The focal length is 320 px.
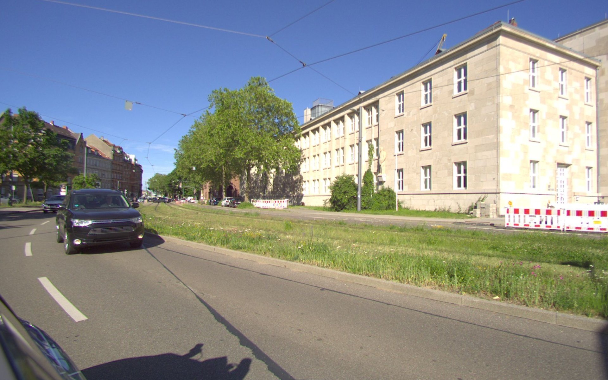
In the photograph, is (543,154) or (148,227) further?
(543,154)

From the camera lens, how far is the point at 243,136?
1474 inches

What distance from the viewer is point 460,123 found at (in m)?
23.3

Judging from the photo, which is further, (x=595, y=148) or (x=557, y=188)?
(x=595, y=148)

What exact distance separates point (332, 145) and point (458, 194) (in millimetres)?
19865

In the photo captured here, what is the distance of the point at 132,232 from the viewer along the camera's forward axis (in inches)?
361

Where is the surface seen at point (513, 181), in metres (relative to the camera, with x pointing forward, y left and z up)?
(20.86, -14.12, 0.47)

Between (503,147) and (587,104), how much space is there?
1102 cm

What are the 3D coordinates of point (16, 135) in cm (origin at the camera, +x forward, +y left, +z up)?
(3426, 3067, 567)

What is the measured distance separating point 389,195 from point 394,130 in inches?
254

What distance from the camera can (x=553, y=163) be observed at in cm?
2276

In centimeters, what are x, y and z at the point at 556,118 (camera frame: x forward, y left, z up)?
(2315, -1888, 500)

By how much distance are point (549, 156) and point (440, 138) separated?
734cm

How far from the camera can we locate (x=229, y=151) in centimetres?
4097

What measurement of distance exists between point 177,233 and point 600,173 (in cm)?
3183

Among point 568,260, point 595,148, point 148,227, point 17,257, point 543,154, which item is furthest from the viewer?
point 595,148

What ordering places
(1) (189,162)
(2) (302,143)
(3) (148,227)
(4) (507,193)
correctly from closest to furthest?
(3) (148,227)
(4) (507,193)
(2) (302,143)
(1) (189,162)

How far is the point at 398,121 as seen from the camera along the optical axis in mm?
29315

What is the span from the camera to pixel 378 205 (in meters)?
26.4

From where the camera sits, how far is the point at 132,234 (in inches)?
356

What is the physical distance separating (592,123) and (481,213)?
14056 millimetres

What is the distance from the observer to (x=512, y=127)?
21.0 metres

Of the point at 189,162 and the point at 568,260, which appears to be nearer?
the point at 568,260
